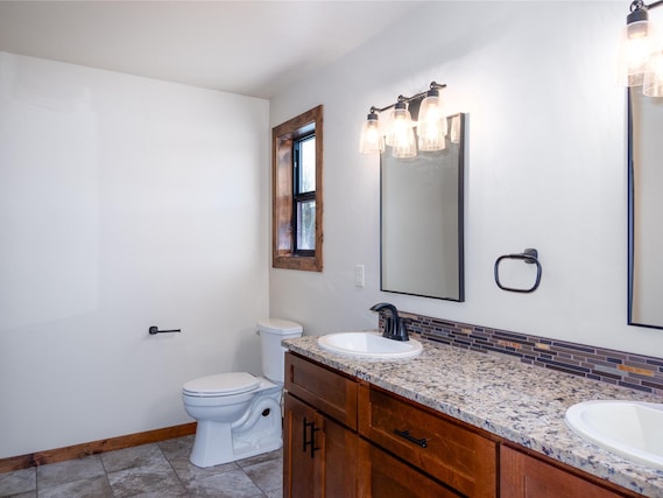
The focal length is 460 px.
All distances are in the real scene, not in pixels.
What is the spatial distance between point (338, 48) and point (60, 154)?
1.79m

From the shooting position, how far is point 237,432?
288 centimetres

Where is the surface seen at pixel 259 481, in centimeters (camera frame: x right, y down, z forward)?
(-40, 128, 255)

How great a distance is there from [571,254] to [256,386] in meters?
2.02

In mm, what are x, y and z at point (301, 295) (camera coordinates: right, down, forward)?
(-201, 313, 3099)

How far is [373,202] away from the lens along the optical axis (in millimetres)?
2379

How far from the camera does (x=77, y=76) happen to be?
290 cm

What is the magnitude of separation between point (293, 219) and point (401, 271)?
56.0 inches

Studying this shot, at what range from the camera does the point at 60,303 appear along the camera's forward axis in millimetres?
2847

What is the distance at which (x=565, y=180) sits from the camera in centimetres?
147

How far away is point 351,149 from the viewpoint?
101 inches

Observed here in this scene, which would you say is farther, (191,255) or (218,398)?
(191,255)

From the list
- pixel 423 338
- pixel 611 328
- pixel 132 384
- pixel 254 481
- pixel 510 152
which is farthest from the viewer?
pixel 132 384

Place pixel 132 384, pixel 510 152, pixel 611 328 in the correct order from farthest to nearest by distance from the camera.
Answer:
pixel 132 384 > pixel 510 152 > pixel 611 328

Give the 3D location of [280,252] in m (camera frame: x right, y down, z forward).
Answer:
(-0.38, 0.03, 3.42)

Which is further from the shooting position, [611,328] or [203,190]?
[203,190]

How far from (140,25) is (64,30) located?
42cm

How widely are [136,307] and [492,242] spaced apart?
2354 mm

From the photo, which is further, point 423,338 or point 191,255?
point 191,255

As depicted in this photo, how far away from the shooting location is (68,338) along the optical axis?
2869 mm

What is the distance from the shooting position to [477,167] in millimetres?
1800

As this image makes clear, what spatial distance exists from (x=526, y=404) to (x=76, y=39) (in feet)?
9.02

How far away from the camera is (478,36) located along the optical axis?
1.80 m
